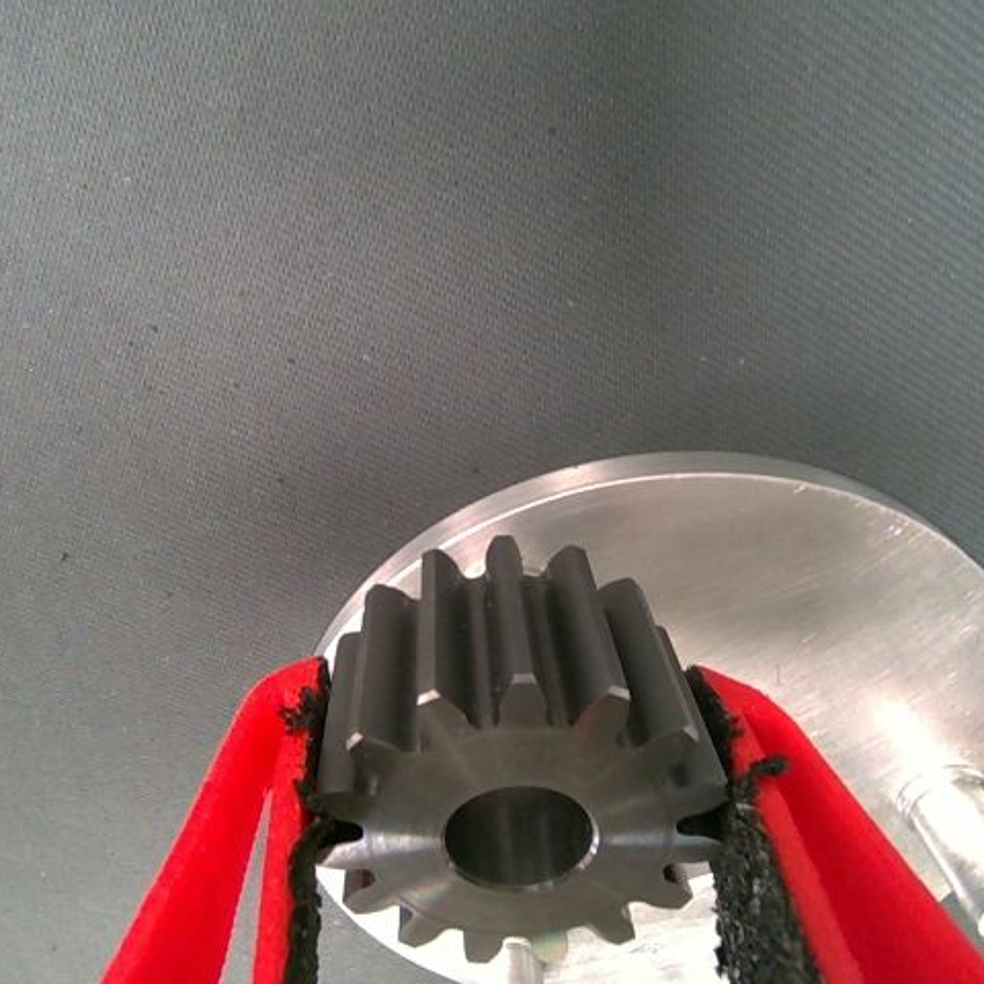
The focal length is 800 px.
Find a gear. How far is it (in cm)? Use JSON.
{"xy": [519, 759], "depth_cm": 7.5}
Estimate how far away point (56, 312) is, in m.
0.114
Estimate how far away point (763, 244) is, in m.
0.109
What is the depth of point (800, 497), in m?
0.120
